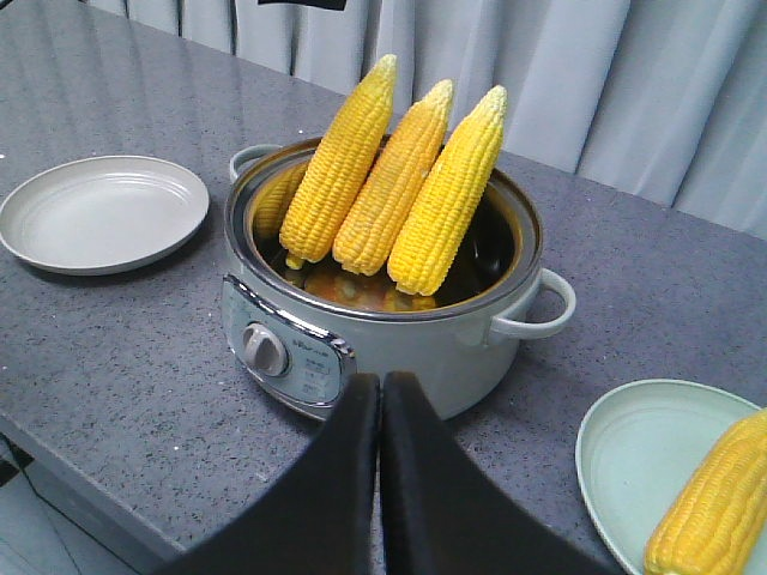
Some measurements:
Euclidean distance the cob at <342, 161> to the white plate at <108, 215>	29.2 cm
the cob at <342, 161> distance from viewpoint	48.1 cm
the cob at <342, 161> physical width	4.6 cm
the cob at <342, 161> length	19.5 cm
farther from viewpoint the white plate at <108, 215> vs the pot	the white plate
